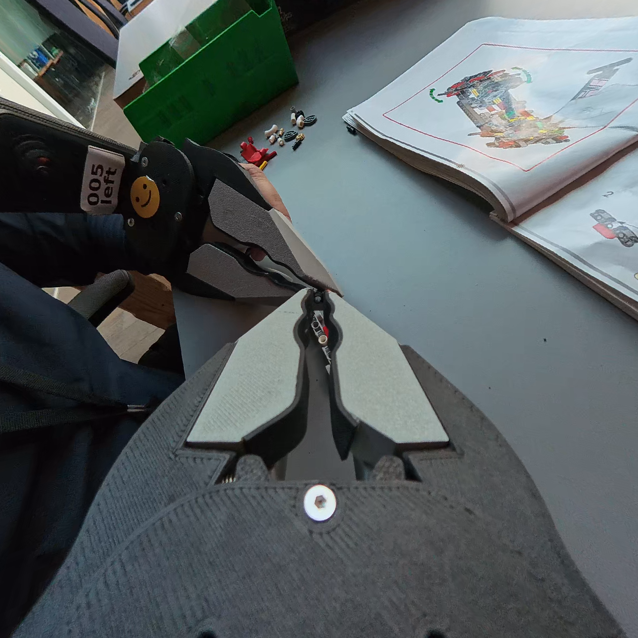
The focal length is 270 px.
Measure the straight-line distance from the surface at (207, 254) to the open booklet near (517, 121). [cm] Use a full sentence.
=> Measured in 3D, the distance from the surface at (207, 254) to the open booklet near (517, 121) is 28.0 centimetres.
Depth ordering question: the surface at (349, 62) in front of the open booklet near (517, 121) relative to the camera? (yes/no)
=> No
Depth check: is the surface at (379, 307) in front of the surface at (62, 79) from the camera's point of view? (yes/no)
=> Yes
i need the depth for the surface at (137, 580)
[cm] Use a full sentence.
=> The camera sees the surface at (137, 580) at a depth of 4.1 centimetres.
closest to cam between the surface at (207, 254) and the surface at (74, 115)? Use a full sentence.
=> Of the surface at (207, 254) and the surface at (74, 115), the camera is closer to the surface at (207, 254).
